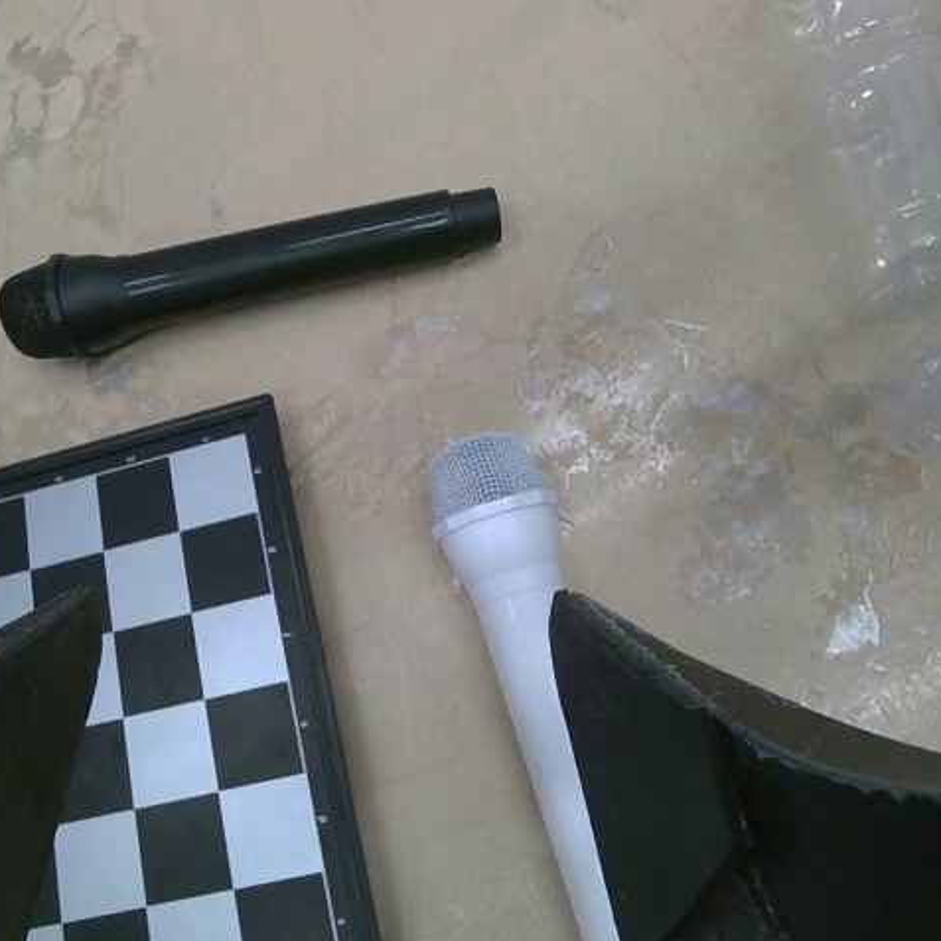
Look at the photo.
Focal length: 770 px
As viewed by the camera, the gripper fingers sit, relative to the chessboard at (206, 833), on the right.
In this photo, the way the white microphone at (496, 511) must go, left or right, to reach the chessboard at (206, 833) is left.
The vertical direction in the picture that takes the white microphone at (496, 511) to the chessboard at (206, 833) is down.
